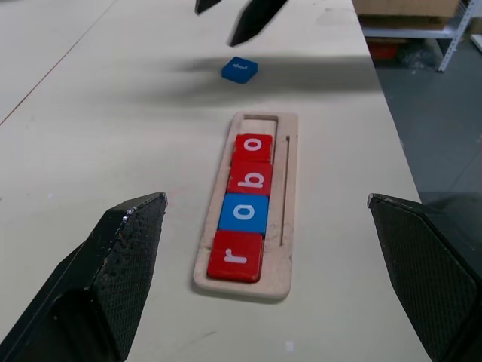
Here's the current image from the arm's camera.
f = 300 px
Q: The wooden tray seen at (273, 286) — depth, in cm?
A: 17.5cm
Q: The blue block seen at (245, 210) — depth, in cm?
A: 20.3cm
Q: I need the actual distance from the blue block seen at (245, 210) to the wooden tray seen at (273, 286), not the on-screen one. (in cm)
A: 5.3cm
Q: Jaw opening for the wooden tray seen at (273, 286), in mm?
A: 60mm
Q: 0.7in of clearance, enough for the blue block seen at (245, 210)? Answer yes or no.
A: no
